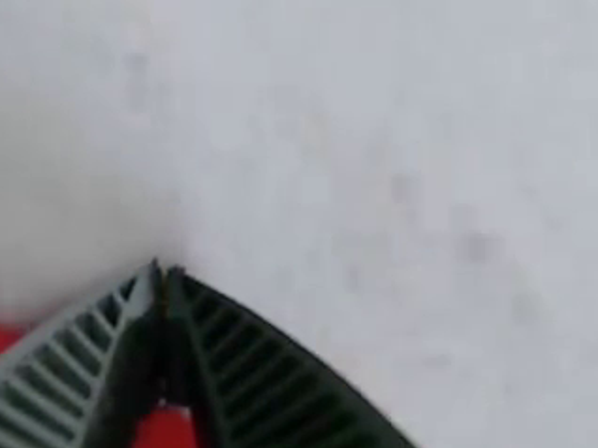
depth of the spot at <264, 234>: 0.124 meters.
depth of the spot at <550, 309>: 0.133 meters.
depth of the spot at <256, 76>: 0.115 meters.
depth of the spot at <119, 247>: 0.123 meters.
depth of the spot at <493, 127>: 0.121 meters.
